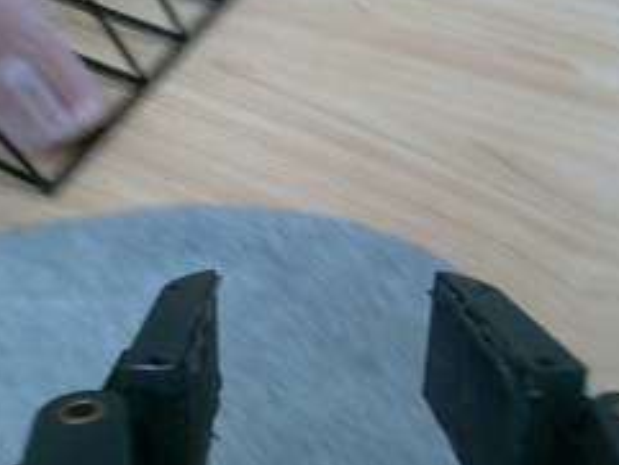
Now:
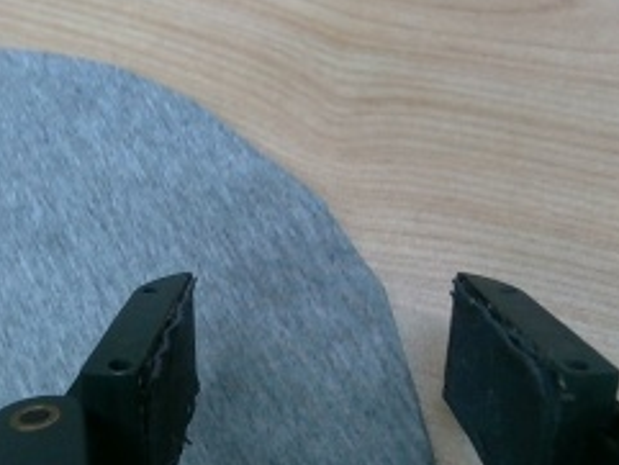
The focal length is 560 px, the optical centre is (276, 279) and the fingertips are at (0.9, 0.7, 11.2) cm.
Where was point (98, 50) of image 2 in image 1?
[387, 224]
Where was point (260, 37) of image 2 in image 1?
[493, 224]
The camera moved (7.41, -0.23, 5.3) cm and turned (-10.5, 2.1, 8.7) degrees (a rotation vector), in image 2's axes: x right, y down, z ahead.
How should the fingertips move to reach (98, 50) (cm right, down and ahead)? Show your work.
In image 1: (387, 224)
Lens distortion: small
With the camera's turn undone = (387, 224) rotated by (10.5, -2.1, -8.7) degrees = (352, 103)
Shift in x = 352 - 98 = 254 px
Pixels from centre = 352 - 276 = 76 px
Depth = (focal length * move right - pixels from centre * move ahead) / shift = (560 * 7.41 - 76 * 5.3) / 254 = (4149.6 - 402.8) / 254 = 3746.8 / 254 = 14.8 cm
Right of the camera = (x - centre x) * depth / focal length = (98 - 276) * 14.8 / 560 = -4.7 cm
Down from the camera = (y - centre y) * depth / focal length = (50 - 279) * 14.8 / 560 = -6.1 cm
From the fingertips = (right, down, depth) - fingertips = (-4.7, -6.1, 14.8) - (0.9, 0.7, 11.2) = (-5.6, -6.8, 3.6) cm
If I closed now, would that point be between the fingertips? no
